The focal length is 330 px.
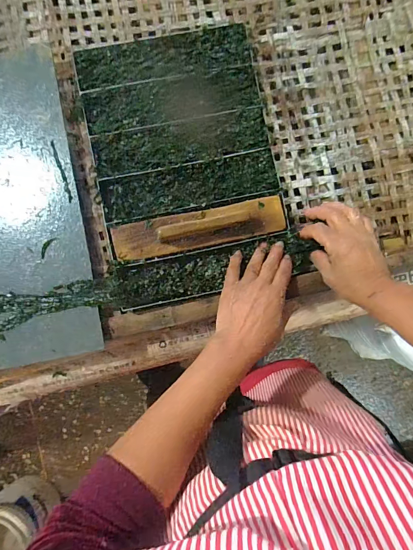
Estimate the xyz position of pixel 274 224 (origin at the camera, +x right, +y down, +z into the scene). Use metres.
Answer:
(0.093, -0.069, 0.457)

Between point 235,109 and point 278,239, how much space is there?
194 millimetres

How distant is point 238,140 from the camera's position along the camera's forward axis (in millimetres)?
464

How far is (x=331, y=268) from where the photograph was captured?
42.6cm

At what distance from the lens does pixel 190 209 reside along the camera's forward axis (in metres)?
0.452

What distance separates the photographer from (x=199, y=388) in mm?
351

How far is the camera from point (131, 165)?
455 mm

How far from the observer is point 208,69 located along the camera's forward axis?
0.466m

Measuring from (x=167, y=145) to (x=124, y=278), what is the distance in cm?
19.4

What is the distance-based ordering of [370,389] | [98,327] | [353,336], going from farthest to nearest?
[370,389] → [353,336] → [98,327]

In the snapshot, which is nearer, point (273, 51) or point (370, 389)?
point (273, 51)

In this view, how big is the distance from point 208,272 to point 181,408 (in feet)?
0.617

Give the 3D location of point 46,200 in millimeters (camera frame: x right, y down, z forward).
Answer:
(-215, -100, 448)

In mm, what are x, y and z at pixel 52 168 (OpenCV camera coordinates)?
(-206, -142, 447)

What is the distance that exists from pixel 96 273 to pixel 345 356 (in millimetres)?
1140

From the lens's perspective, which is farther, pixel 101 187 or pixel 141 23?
pixel 141 23

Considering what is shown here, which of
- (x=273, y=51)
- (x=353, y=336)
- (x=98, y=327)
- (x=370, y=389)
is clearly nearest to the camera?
(x=98, y=327)

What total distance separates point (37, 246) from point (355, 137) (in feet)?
1.554

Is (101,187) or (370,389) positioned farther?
(370,389)

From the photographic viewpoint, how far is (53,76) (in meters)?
0.446

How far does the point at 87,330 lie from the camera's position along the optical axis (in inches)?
17.57

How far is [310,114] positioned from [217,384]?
0.405m

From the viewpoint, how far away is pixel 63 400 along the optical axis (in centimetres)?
132.7
